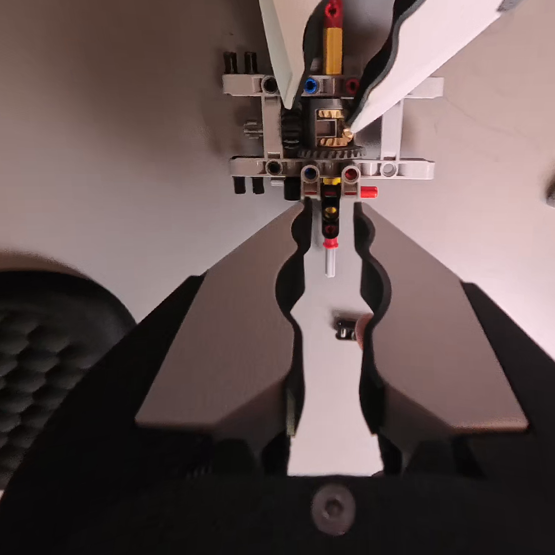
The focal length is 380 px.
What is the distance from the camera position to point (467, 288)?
8.7cm

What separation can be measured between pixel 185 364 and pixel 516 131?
16.4 cm

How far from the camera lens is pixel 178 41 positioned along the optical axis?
163 mm

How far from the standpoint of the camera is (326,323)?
20.6 centimetres

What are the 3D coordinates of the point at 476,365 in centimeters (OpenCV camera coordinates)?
(3.8, 1.6, 7.0)

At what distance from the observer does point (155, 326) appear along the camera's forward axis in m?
0.088

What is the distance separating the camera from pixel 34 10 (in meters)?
0.169

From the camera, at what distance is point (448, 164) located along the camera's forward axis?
6.37 inches

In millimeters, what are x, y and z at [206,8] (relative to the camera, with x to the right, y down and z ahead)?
(-28, -113, 156)

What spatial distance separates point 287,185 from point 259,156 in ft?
0.062

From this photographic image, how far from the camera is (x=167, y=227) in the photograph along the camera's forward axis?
0.199 metres

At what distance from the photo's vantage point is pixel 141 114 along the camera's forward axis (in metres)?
0.179

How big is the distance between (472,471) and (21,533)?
0.064 m

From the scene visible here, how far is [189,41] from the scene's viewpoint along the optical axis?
0.533ft

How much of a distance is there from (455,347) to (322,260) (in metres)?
0.121

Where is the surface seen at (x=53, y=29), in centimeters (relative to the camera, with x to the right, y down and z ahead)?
(-9.3, -10.7, 17.1)
